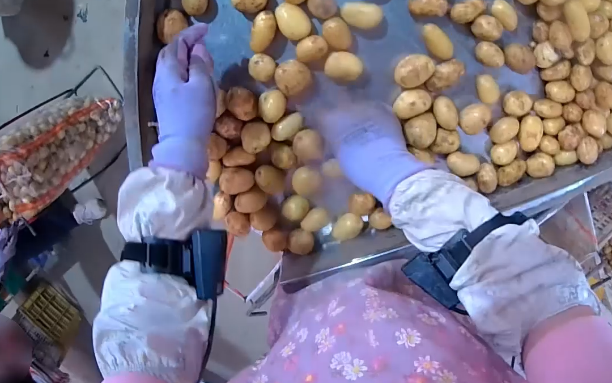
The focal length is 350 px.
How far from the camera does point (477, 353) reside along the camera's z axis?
0.235 meters

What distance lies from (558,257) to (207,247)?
0.338 meters

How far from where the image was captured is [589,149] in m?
0.395

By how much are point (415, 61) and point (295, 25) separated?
15.8 centimetres

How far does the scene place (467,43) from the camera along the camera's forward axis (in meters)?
0.416

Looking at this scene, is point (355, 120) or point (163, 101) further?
point (355, 120)

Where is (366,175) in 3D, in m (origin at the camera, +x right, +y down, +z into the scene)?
(0.065, -0.017, 0.373)

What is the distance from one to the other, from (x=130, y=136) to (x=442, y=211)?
0.396 metres

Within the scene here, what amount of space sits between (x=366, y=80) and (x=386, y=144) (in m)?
0.126

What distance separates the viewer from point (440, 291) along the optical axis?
12.98 inches

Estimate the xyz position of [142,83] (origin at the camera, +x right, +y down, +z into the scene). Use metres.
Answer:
(-0.217, -0.135, 0.404)

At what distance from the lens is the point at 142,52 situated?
1.263 feet

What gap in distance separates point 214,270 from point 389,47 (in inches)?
13.65

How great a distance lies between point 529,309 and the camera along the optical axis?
0.817ft

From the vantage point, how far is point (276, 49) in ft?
1.417

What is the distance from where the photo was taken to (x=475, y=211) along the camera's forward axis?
312 millimetres

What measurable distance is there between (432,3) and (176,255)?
0.409m

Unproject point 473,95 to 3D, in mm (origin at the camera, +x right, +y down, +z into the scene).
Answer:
(236, -138, 442)

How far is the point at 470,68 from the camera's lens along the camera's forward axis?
1.399ft
